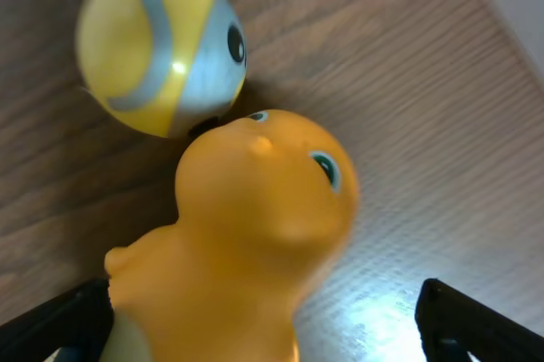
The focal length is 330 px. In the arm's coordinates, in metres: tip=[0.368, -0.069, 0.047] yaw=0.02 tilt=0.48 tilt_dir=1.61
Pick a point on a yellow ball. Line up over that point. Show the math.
Yellow ball: pixel (161, 46)
Where the gripper would land: (256, 296)
Offset right in the image ≈ -0.029 m
Offset up in the image ≈ 0.073 m
Image right, in the arm's axes = (cos(yaw), sin(yaw)) = (cos(0.02), sin(0.02)) = (1.000, 0.020)
Image up, in the arm's axes = (-sin(yaw), cos(yaw)) = (-0.020, 1.000)
Move = offset right × image right + offset up × image up = -0.029 × (1.000, 0.020) + 0.073 × (-0.020, 1.000) = (-0.030, 0.072) m
New position = tip + move = (0.368, -0.069) + (-0.030, 0.072) = (0.338, 0.003) m
Distance to move = √((-0.030)² + 0.072²) = 0.078 m
Lined up already (within 0.02 m)? 0.078 ≥ 0.02, so no
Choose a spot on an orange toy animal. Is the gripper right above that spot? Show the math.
Orange toy animal: pixel (215, 277)
Where the gripper would land: (256, 296)
Offset right in the image ≈ -0.013 m
Offset up in the image ≈ 0.006 m
Image right, in the arm's axes = (cos(yaw), sin(yaw)) = (cos(0.02), sin(0.02)) = (1.000, 0.020)
Image up, in the arm's axes = (-sin(yaw), cos(yaw)) = (-0.020, 1.000)
Move = offset right × image right + offset up × image up = -0.013 × (1.000, 0.020) + 0.006 × (-0.020, 1.000) = (-0.013, 0.006) m
New position = tip + move = (0.368, -0.069) + (-0.013, 0.006) = (0.355, -0.063) m
Distance to move = √((-0.013)² + 0.006²) = 0.014 m
Lined up (within 0.02 m)? 0.014 < 0.02, so yes
